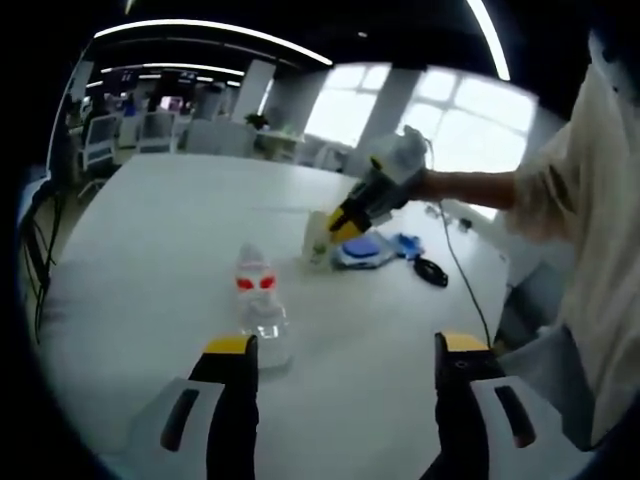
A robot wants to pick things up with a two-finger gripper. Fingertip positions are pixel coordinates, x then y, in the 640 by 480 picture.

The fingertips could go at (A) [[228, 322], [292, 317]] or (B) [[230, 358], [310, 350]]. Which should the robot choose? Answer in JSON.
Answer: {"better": "A", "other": "misses"}

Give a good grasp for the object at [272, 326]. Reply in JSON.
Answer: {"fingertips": [[227, 304], [282, 300]]}

